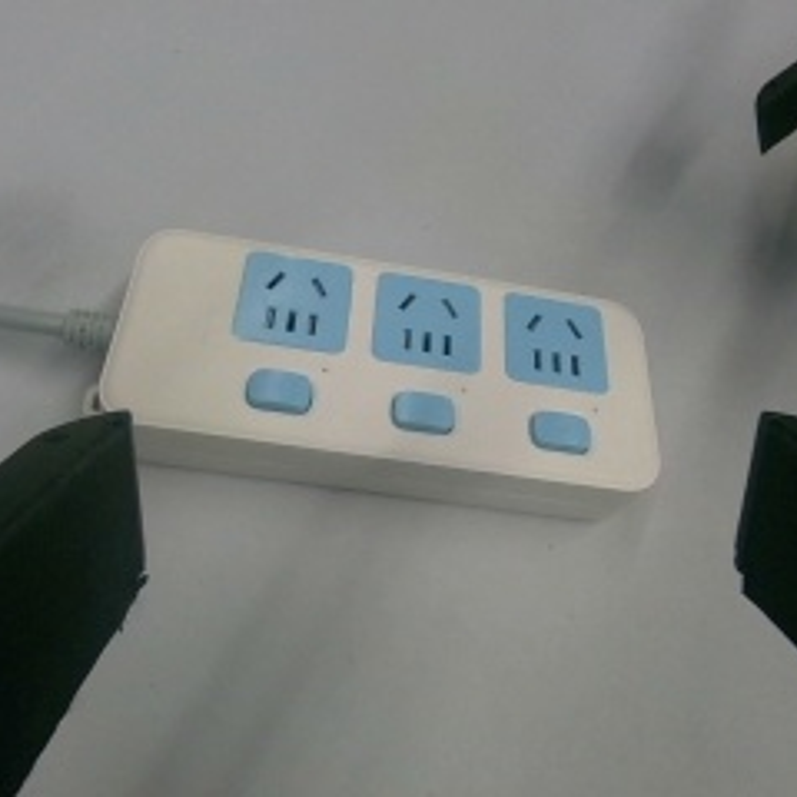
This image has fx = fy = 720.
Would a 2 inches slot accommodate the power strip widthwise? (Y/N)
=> N
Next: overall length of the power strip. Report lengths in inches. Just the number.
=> 6.5
